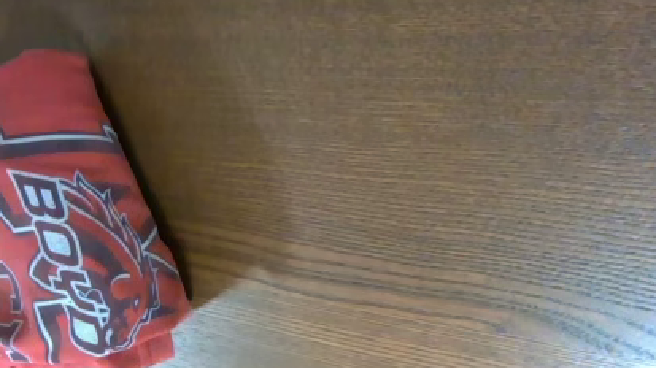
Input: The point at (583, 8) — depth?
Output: 20.6 centimetres
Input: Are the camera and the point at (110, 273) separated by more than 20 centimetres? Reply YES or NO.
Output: YES
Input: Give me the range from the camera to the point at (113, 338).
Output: 25.7 centimetres
